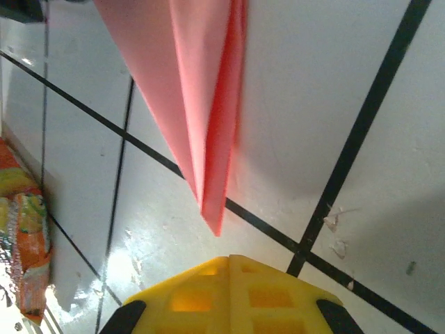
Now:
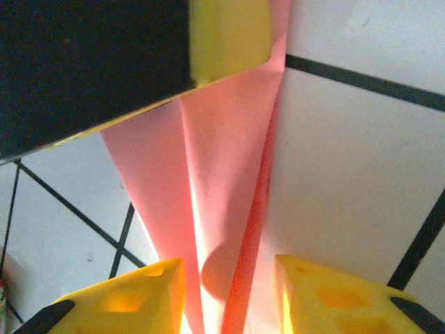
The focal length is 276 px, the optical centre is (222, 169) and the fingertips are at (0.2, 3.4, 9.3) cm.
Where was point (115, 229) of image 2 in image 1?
[118, 118]
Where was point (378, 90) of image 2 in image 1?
out of view
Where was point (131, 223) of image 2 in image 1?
[130, 106]
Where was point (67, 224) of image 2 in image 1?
[83, 126]
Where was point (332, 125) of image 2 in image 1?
out of view
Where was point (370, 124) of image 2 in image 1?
out of view
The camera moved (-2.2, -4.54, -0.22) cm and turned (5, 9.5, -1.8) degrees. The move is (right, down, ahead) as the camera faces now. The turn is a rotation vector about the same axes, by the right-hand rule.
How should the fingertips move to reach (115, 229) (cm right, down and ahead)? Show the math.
Same point in image 1: (118, 118)
Lens distortion: small
Corrected for the turn = (118, 118) rotated by (-5, -9.5, 1.8) degrees = (65, 135)
Disparity in y = 135 - 229 = -94 px
Pixels from centre = 135 - 169 = -34 px
Depth = (focal length * move down - pixels from centre * move ahead) / disparity = (276 * (-4.54) - (-34) * (-0.22)) / (-94) = (-1253.04 - 7.48) / (-94) = -1260.52 / (-94) = 13.4 cm
Right of the camera = (x - centre x) * depth / focal length = (115 - 222) * 13.4 / 276 = -5.2 cm
Down from the camera = (y - centre y) * depth / focal length = (229 - 169) * 13.4 / 276 = 2.9 cm
From the fingertips = (right, down, depth) - fingertips = (-5.2, 2.9, 13.4) - (0.2, 3.4, 9.3) = (-5.4, -0.5, 4.1) cm
Between the fingers? no
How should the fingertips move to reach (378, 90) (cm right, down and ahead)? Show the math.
Same point in image 1: out of view, so can't triangulate
Depth ≈ 7.6 cm
Right of the camera = (x - centre x) * depth / focal length = (378 - 222) * 7.6 / 276 = 4.3 cm
Down from the camera = (y - centre y) * depth / focal length = (90 - 169) * 7.6 / 276 = -2.2 cm
From the fingertips = (right, down, depth) - fingertips = (4.3, -2.2, 7.6) - (0.2, 3.4, 9.3) = (4.1, -5.6, -1.7) cm
Between the fingers? no
